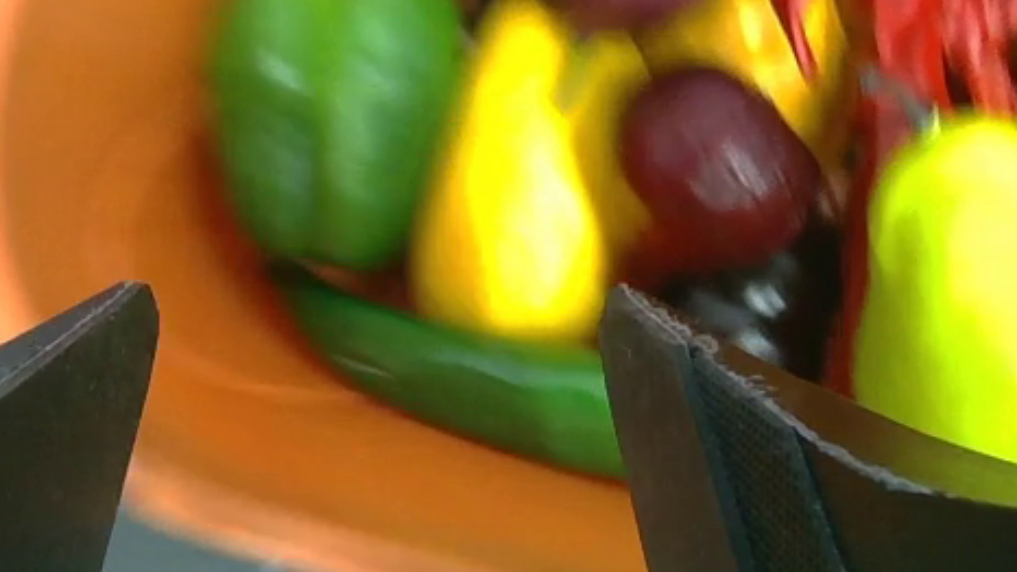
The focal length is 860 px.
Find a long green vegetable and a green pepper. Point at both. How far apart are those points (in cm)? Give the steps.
Long green vegetable: at (452, 374), depth ~ 21.1 cm
Green pepper: at (332, 101), depth ~ 22.7 cm
Gap across the image ~ 7.6 cm
Depth gap = 22.7 - 21.1 = 1.6 cm
Straight-line distance = sqrt(gap across the image**2 + depth gap**2) = sqrt(7.6**2 + 1.6**2) = 7.8 cm
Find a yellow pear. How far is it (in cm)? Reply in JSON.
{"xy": [507, 210], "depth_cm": 22.2}
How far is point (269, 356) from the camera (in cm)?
21.4
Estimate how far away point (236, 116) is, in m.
0.23
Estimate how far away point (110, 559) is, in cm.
31.8
